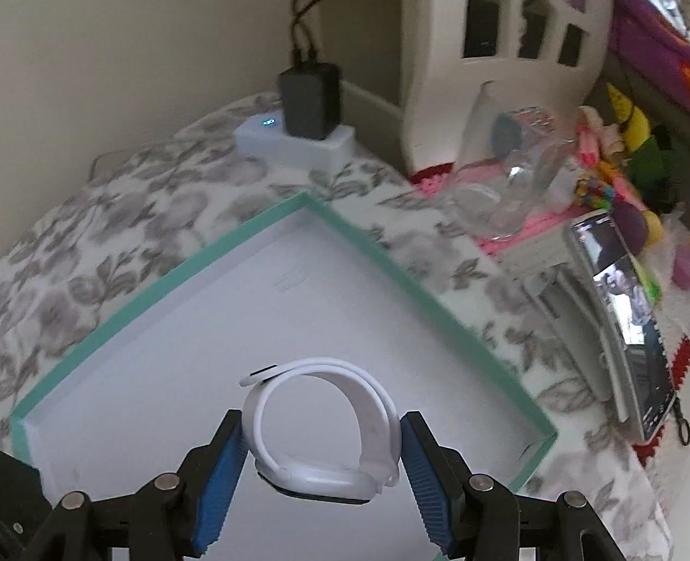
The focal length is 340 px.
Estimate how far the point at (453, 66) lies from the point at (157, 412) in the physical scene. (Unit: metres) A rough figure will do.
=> About 0.35 m.
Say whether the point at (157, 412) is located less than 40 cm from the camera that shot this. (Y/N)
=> Y.
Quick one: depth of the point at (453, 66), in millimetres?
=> About 241 mm.
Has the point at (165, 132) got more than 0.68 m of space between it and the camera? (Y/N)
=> N.
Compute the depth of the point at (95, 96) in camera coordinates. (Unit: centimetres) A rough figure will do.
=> About 30 cm.
